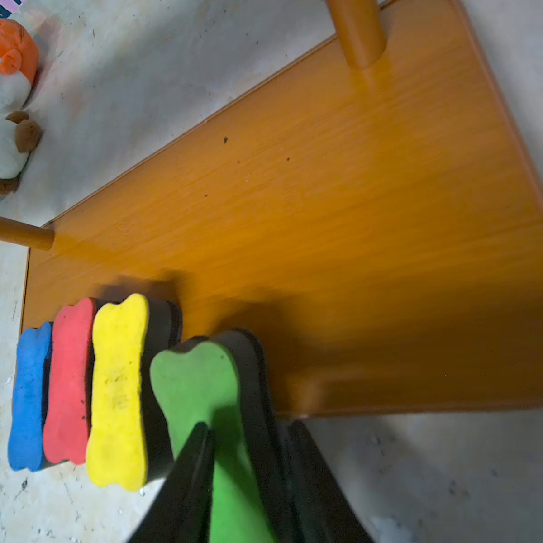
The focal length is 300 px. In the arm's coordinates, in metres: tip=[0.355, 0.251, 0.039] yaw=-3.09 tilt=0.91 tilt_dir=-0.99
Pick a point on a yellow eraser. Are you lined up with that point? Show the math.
Yellow eraser: pixel (115, 447)
Spot straight below the gripper: (240, 437)
Gap right in the image ≈ -0.059 m
Gap up in the image ≈ -0.010 m
Image right, in the arm's axes = (cos(yaw), sin(yaw)) = (cos(-3.09), sin(-3.09)) = (-0.999, -0.052)
Image up, in the arm's axes = (-sin(yaw), cos(yaw)) = (0.052, -0.999)
Move = gap right × image right + gap up × image up = -0.059 × (-0.999, -0.052) + (-0.010) × (0.052, -0.999) = (0.058, 0.013) m
Goal = tip + move = (0.355, 0.251) + (0.058, 0.013) = (0.413, 0.264) m
Distance to move = √(0.058² + 0.013²) = 0.059 m
Lined up (within 0.02 m)? 0.059 ≥ 0.02, so no
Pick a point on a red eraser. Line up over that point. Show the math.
Red eraser: pixel (67, 425)
Spot straight below the gripper: (240, 437)
Gap right in the image ≈ -0.095 m
Gap up in the image ≈ -0.006 m (as if seen from straight overhead; perspective puts the point's pixel above the landing spot)
Image right, in the arm's axes = (cos(yaw), sin(yaw)) = (cos(-3.09), sin(-3.09)) = (-0.999, -0.052)
Image up, in the arm's axes = (-sin(yaw), cos(yaw)) = (0.052, -0.999)
Move = gap right × image right + gap up × image up = -0.095 × (-0.999, -0.052) + (-0.006) × (0.052, -0.999) = (0.095, 0.011) m
Goal = tip + move = (0.355, 0.251) + (0.095, 0.011) = (0.450, 0.262) m
Distance to move = √(0.095² + 0.011²) = 0.096 m
Already lined up (within 0.02 m)? 0.096 ≥ 0.02, so no
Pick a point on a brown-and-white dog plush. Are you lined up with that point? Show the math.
Brown-and-white dog plush: pixel (6, 138)
Spot straight below the gripper: (240, 437)
Gap right in the image ≈ -0.273 m
Gap up in the image ≈ 0.214 m
Image right, in the arm's axes = (cos(yaw), sin(yaw)) = (cos(-3.09), sin(-3.09)) = (-0.999, -0.052)
Image up, in the arm's axes = (-sin(yaw), cos(yaw)) = (0.052, -0.999)
Move = gap right × image right + gap up × image up = -0.273 × (-0.999, -0.052) + 0.214 × (0.052, -0.999) = (0.284, -0.200) m
Goal = tip + move = (0.355, 0.251) + (0.284, -0.200) = (0.639, 0.051) m
Distance to move = √(0.284² + (-0.200)²) = 0.347 m
Lined up (within 0.02 m)? 0.347 ≥ 0.02, so no
